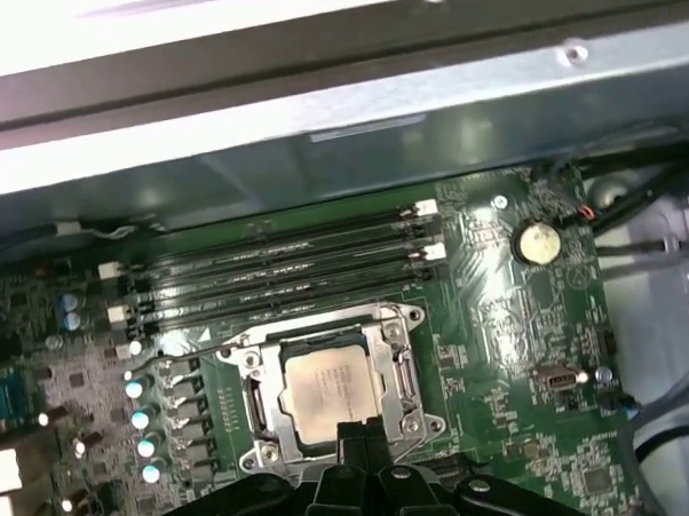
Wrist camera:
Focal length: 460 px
Pick the farther one: the spot at pixel (18, 179) or the spot at pixel (570, 365).
=> spot at pixel (570, 365)
What depth would a depth sensor at the camera report for the spot at pixel (202, 44), in cm?
=> 7.1
Find out if the spot at pixel (632, 238) is farther than 18 cm from the camera
=> Yep
Of the two, the spot at pixel (632, 436) and the spot at pixel (528, 21), which is closest to the camera?
=> spot at pixel (528, 21)
From where this photo was taken, how far away is the spot at pixel (279, 128), in cm?
=> 7.3
Any idea how far the spot at pixel (279, 128) is from the spot at pixel (570, 365), in cm?
=> 21.1
